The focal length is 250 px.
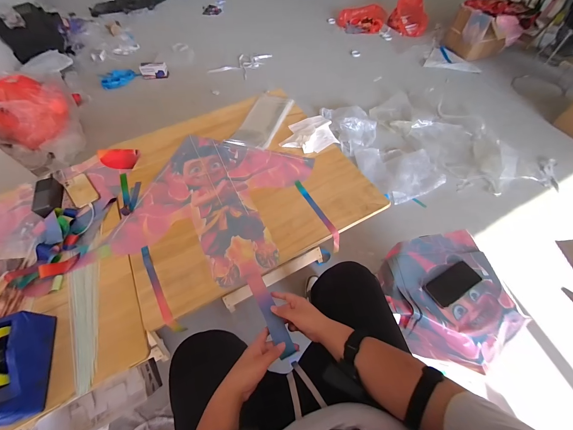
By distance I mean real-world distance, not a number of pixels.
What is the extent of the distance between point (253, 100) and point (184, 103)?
3.740 feet

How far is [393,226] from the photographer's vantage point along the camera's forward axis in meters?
1.374

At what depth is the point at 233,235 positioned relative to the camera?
747 mm

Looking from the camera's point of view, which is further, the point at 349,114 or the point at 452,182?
the point at 349,114

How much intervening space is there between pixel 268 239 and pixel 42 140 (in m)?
1.767

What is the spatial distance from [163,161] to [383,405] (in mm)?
946

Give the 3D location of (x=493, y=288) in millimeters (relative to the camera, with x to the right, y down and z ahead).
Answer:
(587, 209, 704)

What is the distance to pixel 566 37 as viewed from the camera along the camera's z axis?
4.347 ft

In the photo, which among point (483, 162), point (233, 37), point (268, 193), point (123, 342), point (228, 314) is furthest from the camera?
point (233, 37)

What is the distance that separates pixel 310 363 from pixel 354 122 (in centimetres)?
150.1

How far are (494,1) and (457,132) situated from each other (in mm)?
996

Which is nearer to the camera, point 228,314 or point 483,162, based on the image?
point 228,314

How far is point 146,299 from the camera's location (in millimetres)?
659

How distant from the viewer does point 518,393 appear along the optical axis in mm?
1034

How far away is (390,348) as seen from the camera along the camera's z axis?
18.24 inches

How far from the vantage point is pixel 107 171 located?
0.888 meters

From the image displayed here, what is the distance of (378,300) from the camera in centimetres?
63.5

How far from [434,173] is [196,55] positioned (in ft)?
7.145

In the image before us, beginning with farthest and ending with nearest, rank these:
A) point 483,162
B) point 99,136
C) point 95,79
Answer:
point 95,79 → point 99,136 → point 483,162

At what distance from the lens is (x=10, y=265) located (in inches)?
27.25

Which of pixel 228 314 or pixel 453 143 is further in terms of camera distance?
pixel 453 143

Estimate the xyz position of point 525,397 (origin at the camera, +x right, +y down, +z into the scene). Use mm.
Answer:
(977, 744, 1012)

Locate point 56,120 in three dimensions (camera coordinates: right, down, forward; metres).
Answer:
(-1.444, -0.593, 1.562)
